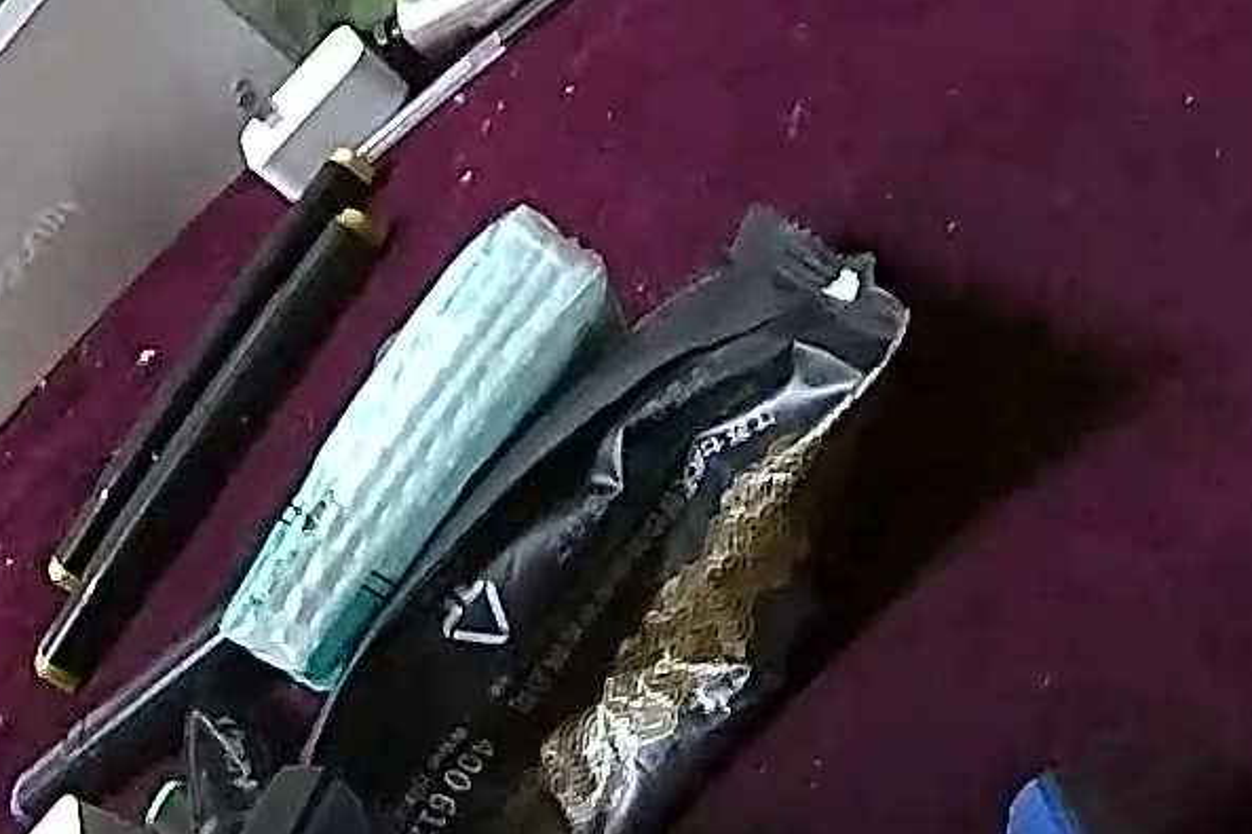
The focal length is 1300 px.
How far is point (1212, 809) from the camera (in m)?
0.13
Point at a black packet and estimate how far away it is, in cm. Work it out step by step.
Location: (678, 461)
Endpoints: (484, 471), (755, 710)
Apparent size = sqrt((755 - 484)^2 + (710 - 471)^2) = 361 px
Physical size: about 4.9 cm
Depth = focal length * physical size / apparent size = 1300 * 4.9 / 361 = 17.6 cm
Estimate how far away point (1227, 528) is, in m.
0.14
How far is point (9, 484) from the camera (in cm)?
43.8
